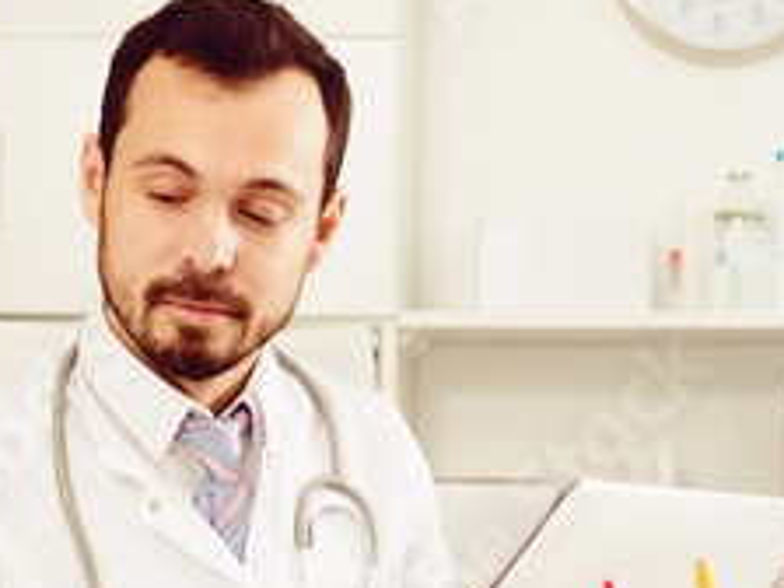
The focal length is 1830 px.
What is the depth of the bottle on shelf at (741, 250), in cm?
280.3
